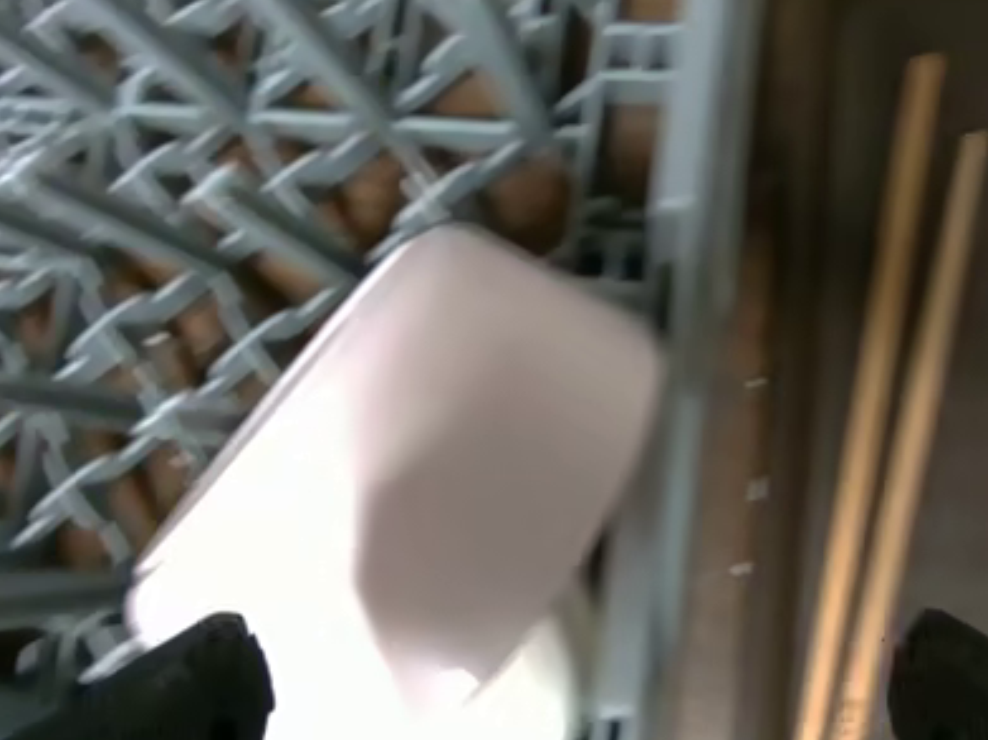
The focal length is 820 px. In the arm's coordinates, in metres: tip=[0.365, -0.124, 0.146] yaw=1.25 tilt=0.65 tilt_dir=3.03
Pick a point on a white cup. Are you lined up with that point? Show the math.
White cup: at (423, 508)
Spot straight below the gripper: (608, 612)
Gap right in the picture ≈ -0.024 m
Gap up in the picture ≈ 0.017 m
Picture right, in the arm's axes = (cos(yaw), sin(yaw)) = (cos(1.25), sin(1.25)) = (0.315, 0.949)
Picture up, in the arm's axes = (-sin(yaw), cos(yaw)) = (-0.949, 0.315)
Move = gap right × picture right + gap up × picture up = -0.024 × (0.315, 0.949) + 0.017 × (-0.949, 0.315) = (-0.024, -0.017) m
Target = tip + move = (0.365, -0.124) + (-0.024, -0.017) = (0.341, -0.141) m
Length of the move = √((-0.024)² + (-0.017)²) = 0.029 m
Lined up (within 0.02 m)? 0.029 ≥ 0.02, so no
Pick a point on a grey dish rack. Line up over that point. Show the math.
Grey dish rack: at (59, 218)
Spot straight below the gripper: (608, 612)
Gap right in the picture ≈ -0.202 m
Gap up in the picture ≈ 0.118 m
Picture right, in the arm's axes = (cos(yaw), sin(yaw)) = (cos(1.25), sin(1.25)) = (0.315, 0.949)
Picture up, in the arm's axes = (-sin(yaw), cos(yaw)) = (-0.949, 0.315)
Move = gap right × picture right + gap up × picture up = -0.202 × (0.315, 0.949) + 0.118 × (-0.949, 0.315) = (-0.176, -0.155) m
Target = tip + move = (0.365, -0.124) + (-0.176, -0.155) = (0.189, -0.279) m
Length of the move = √((-0.176)² + (-0.155)²) = 0.235 m
Lined up before moving (within 0.02 m)? 0.235 ≥ 0.02, so no
